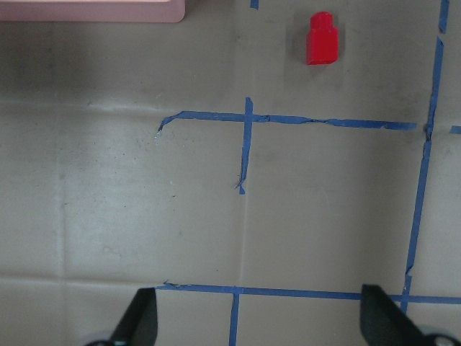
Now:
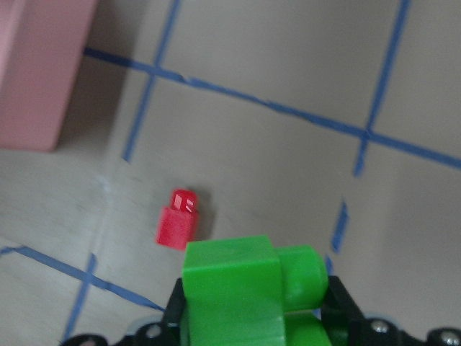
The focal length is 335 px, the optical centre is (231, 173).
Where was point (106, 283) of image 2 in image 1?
[265, 116]
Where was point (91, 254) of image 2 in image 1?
[246, 98]
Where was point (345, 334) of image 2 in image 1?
on the gripper
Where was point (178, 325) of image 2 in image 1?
on the gripper
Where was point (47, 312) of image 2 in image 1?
[221, 156]
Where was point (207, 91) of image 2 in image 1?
out of view
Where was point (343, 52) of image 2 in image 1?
out of view
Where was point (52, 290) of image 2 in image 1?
[220, 137]
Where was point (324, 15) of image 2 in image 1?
out of view
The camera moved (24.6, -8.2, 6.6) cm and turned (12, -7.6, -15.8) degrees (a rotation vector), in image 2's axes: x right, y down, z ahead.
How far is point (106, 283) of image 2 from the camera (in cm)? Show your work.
Same point in image 1: (265, 116)
Lens distortion: small
Without the rotation = (265, 116) rotated by (-12, 7.6, 15.8) degrees = (315, 203)
Shift in x = 315 - 106 = 209 px
Pixels from centre = 315 - 231 = 84 px
Depth = (focal length · move right - pixels from centre · move ahead) / shift = (335 · 24.6 - 84 · 6.6) / 209 = (8241 - 554.4) / 209 = 7686.6 / 209 = 36.8 cm
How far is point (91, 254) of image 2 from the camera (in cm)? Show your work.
Same point in image 1: (246, 98)
Lens distortion: small
Without the rotation = (246, 98) rotated by (-12, 7.6, 15.8) degrees = (300, 181)
Shift in x = 300 - 91 = 209 px
Pixels from centre = 300 - 231 = 69 px
Depth = (focal length · move right - pixels from centre · move ahead) / shift = (335 · 24.6 - 69 · 6.6) / 209 = (8241 - 455.4) / 209 = 7785.6 / 209 = 37.3 cm
